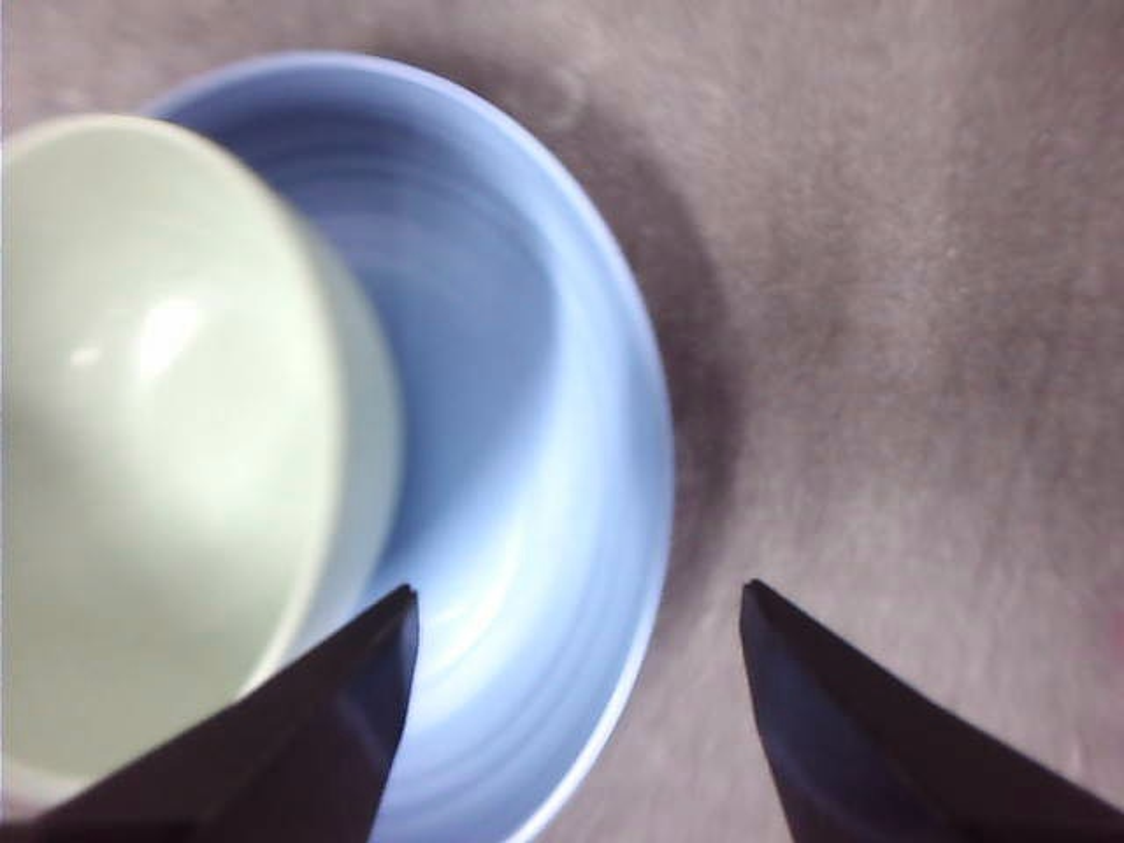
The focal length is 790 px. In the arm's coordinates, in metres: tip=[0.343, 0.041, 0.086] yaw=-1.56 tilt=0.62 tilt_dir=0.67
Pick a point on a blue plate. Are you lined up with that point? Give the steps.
Blue plate: pixel (533, 534)
Where the gripper would land if lowered straight down: (653, 587)
Error right in the image ≈ -0.035 m
Error up in the image ≈ 0.008 m
Image right, in the arm's axes = (cos(yaw), sin(yaw)) = (cos(-1.56), sin(-1.56)) = (0.011, -1.000)
Image up, in the arm's axes = (-sin(yaw), cos(yaw)) = (1.000, 0.011)
Move = error right × image right + error up × image up = -0.035 × (0.011, -1.000) + 0.008 × (1.000, 0.011) = (0.008, 0.035) m
Target = tip + move = (0.343, 0.041) + (0.008, 0.035) = (0.351, 0.076) m
Distance to move = √(0.008² + 0.035²) = 0.036 m
Lined up (within 0.02 m)? 0.036 ≥ 0.02, so no
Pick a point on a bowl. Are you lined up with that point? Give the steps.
Bowl: pixel (204, 425)
Where the gripper would land if lowered straight down: (653, 587)
Error right in the image ≈ -0.137 m
Error up in the image ≈ 0.037 m
Image right, in the arm's axes = (cos(yaw), sin(yaw)) = (cos(-1.56), sin(-1.56)) = (0.011, -1.000)
Image up, in the arm's axes = (-sin(yaw), cos(yaw)) = (1.000, 0.011)
Move = error right × image right + error up × image up = -0.137 × (0.011, -1.000) + 0.037 × (1.000, 0.011) = (0.035, 0.137) m
Target = tip + move = (0.343, 0.041) + (0.035, 0.137) = (0.378, 0.178) m
Distance to move = √(0.035² + 0.137²) = 0.141 m
Lined up (within 0.02 m)? 0.141 ≥ 0.02, so no
